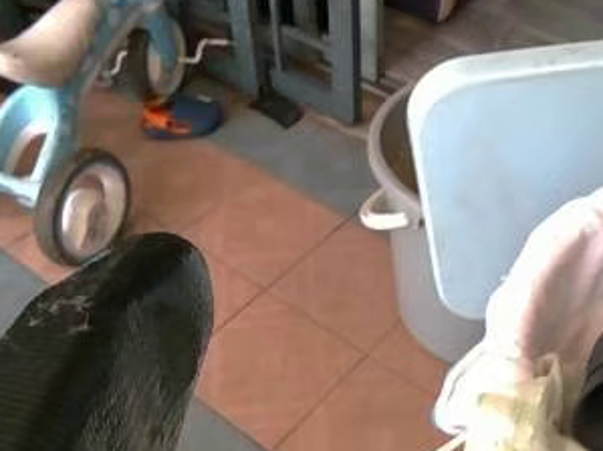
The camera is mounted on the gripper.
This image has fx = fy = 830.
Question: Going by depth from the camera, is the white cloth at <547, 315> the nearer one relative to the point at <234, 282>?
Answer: Yes.

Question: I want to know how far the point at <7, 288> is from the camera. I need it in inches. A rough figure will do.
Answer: 47in.

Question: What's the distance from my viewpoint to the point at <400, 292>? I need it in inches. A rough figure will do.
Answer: 41in.

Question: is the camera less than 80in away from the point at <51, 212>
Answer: Yes.

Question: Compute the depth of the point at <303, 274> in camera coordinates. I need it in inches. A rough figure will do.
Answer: 46in.

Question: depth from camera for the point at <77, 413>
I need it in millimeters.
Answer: 66mm.

